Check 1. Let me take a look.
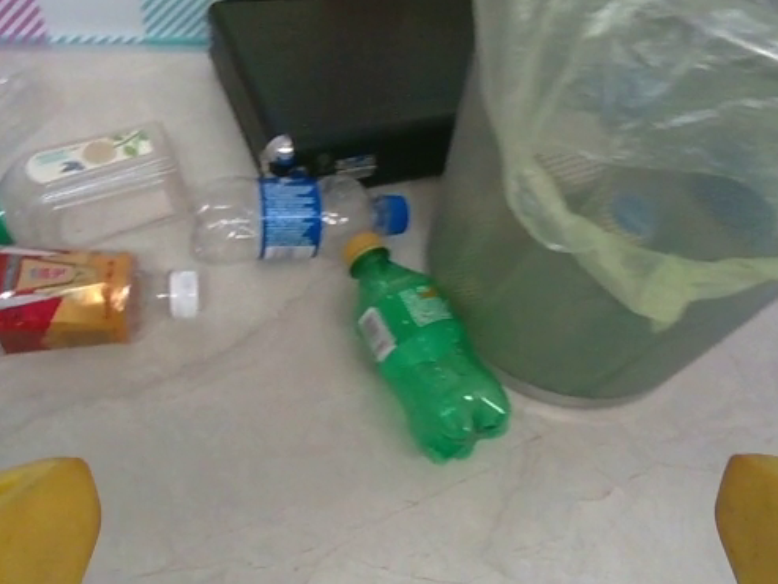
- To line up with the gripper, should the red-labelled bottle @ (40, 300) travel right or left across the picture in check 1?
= right
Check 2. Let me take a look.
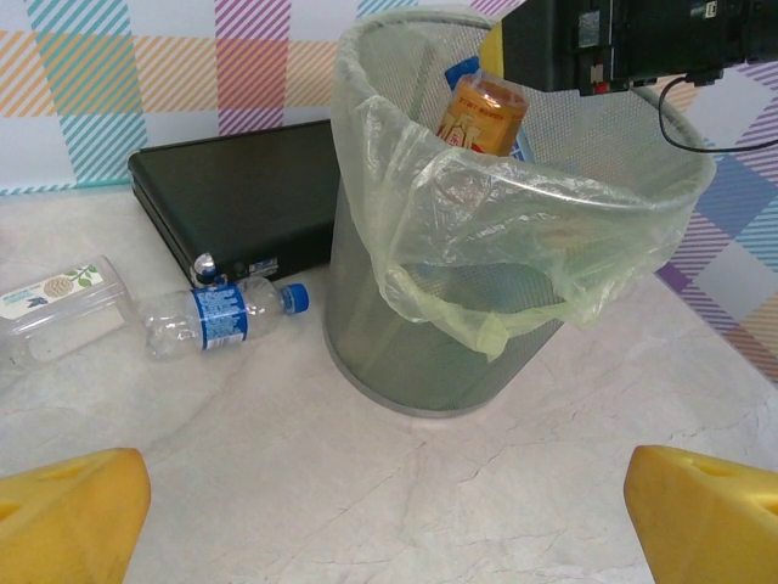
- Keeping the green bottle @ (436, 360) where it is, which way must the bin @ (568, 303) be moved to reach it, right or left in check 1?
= left
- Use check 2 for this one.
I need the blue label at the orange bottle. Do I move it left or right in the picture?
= right
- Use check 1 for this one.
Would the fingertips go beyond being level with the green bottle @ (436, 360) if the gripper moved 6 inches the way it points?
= no
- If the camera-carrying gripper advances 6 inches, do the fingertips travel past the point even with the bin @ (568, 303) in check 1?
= no
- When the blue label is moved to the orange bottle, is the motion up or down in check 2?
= up
